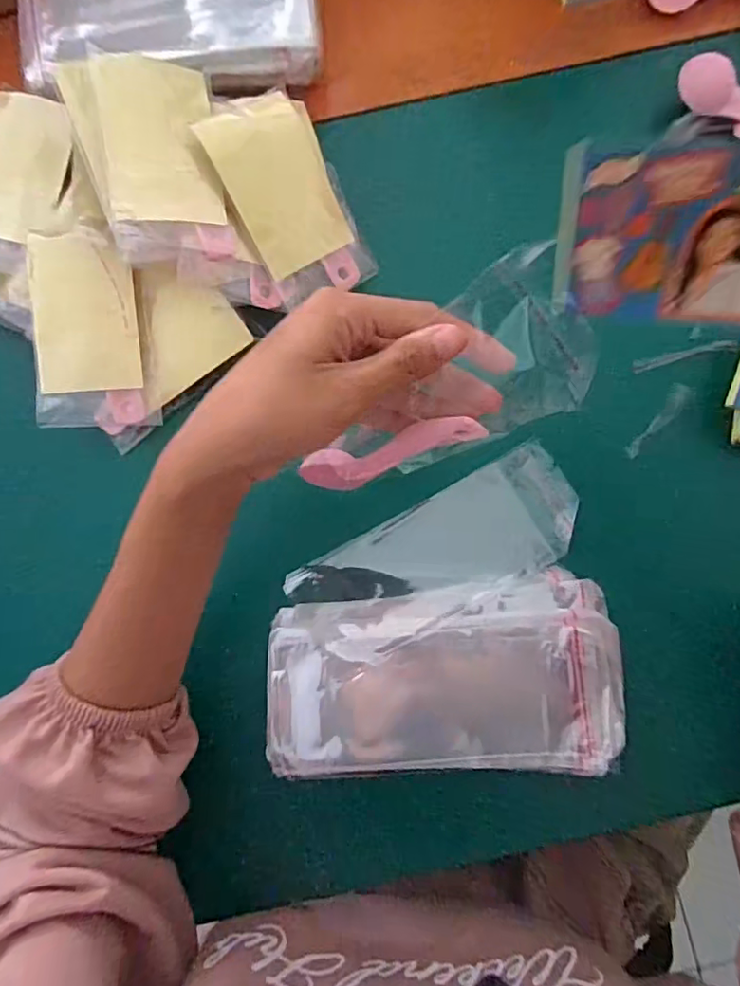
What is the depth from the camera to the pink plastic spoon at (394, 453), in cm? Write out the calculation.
Edge pixels: (303, 479), (483, 426)
Physical span across the line of sight ≈ 9.5 cm
Apparent span = √((483 − 303)² + (479 − 426)²) = 188 px
Focal length ≈ 550 px
Depth = focal length × physical span ÷ apparent span = 550 × 9.5 ÷ 188 = 27.8 cm
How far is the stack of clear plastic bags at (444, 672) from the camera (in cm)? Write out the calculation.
Edge pixels: (267, 675), (623, 670)
Physical span across the line of sight ≈ 20.3 cm
Apparent span = √((623 − 267)² + (675 − 670)²) = 356 px
Depth = focal length × physical span ÷ apparent span = 550 × 20.3 ÷ 356 = 31.4 cm
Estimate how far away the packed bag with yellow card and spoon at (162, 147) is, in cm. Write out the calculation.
Edge pixels: (125, 54), (178, 261)
Physical span across the line of sight ≈ 11.9 cm
Apparent span = √((178 − 125)² + (261 − 54)²) = 214 px
Depth = focal length × physical span ÷ apparent span = 550 × 11.9 ÷ 214 = 30.6 cm
